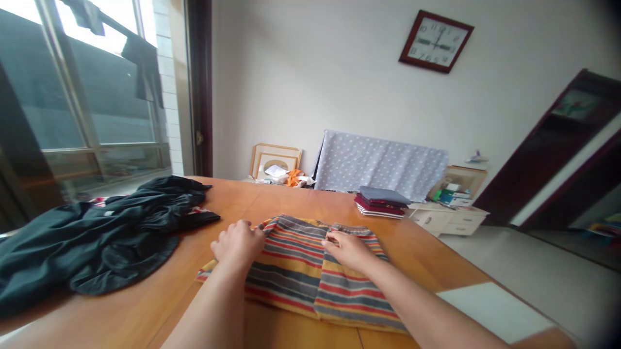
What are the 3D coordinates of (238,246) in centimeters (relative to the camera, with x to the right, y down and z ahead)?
(-14.0, 17.0, 29.5)

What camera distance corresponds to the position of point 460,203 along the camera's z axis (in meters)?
1.908

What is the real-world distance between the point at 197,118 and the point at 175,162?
58.6 cm

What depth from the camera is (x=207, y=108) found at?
1.170m

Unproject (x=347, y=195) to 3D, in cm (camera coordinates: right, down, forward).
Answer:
(20.8, 13.2, 90.9)

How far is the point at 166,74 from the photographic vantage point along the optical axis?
1.039m

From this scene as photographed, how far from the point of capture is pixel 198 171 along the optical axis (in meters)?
1.357

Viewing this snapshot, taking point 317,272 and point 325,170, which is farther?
point 325,170

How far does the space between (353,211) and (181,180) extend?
0.753 meters

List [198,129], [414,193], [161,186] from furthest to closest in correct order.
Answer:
[414,193] → [198,129] → [161,186]

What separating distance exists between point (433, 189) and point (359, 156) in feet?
4.342

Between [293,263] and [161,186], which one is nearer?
[293,263]

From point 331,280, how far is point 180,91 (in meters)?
1.596

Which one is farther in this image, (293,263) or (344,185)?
(344,185)

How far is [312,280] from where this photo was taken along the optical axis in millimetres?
333

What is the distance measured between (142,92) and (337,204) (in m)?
2.617

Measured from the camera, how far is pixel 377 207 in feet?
2.186

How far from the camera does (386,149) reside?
4.798 ft

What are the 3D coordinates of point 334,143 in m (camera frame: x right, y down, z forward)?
(0.199, -0.425, 1.372)

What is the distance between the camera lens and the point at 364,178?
156.1 centimetres

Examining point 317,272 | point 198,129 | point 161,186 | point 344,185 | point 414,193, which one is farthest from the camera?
point 414,193

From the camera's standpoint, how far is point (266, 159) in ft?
5.300

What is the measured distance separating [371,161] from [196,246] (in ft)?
4.848
